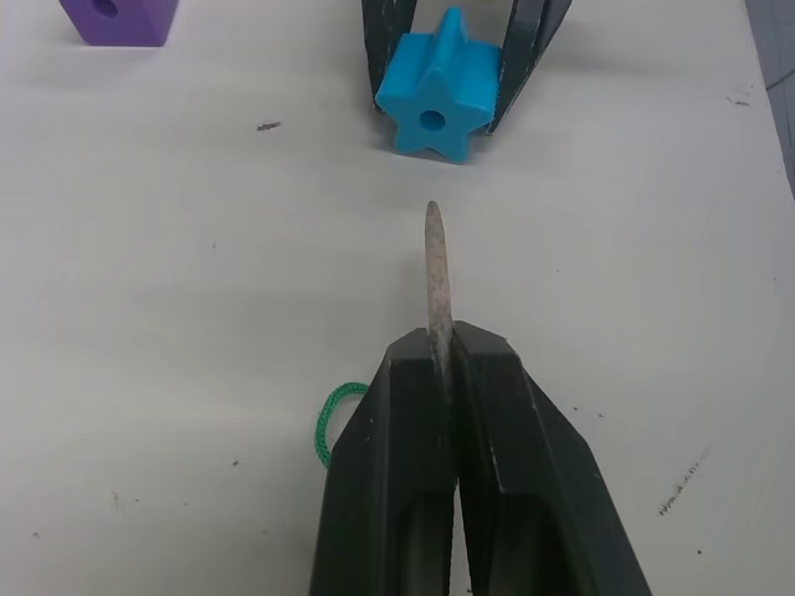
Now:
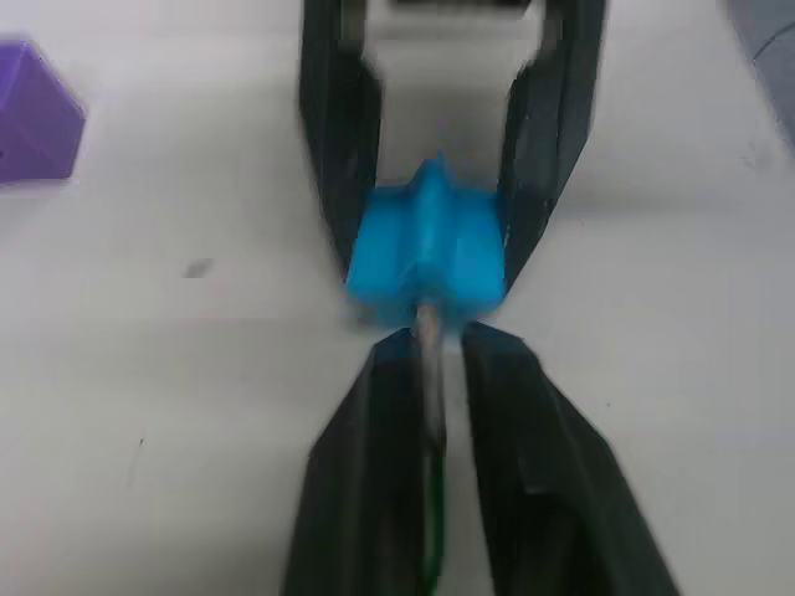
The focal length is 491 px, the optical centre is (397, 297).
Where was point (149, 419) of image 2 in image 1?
[221, 226]
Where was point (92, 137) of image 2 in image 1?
[184, 12]
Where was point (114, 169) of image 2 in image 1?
[202, 40]
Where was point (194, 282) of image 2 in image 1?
[265, 134]
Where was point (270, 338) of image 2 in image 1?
[323, 181]
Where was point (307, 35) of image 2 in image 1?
out of view
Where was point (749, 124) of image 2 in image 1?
[748, 76]
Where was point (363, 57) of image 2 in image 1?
out of view
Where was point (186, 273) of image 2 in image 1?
[256, 130]
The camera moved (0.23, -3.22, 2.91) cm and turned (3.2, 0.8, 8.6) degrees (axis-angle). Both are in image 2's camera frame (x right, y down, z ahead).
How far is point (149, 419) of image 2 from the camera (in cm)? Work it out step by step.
Match in image 1: (221, 226)
Lens distortion: small
Corrected for the turn = (221, 226) rotated by (-3.2, -0.8, -8.6) degrees = (208, 281)
Shift in y = 281 - 419 = -138 px
Pixels from centre = 281 - 297 = -16 px
Depth = (focal length × move down - pixels from centre × move ahead) / shift = (491 × (-3.22) - (-16) × 2.91) / (-138) = (-1581.02 - (-46.56)) / (-138) = -1534.46 / (-138) = 11.1 cm
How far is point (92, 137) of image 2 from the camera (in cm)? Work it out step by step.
Match in image 1: (184, 12)
Lens distortion: small
Corrected for the turn = (184, 12) rotated by (-3.2, -0.8, -8.6) degrees = (145, 80)
Shift in y = 80 - 137 = -57 px
Pixels from centre = 80 - 297 = -217 px
Depth = (focal length × move down - pixels from centre × move ahead) / shift = (491 × (-3.22) - (-217) × 2.91) / (-57) = (-1581.02 - (-631.47)) / (-57) = -949.55 / (-57) = 16.7 cm
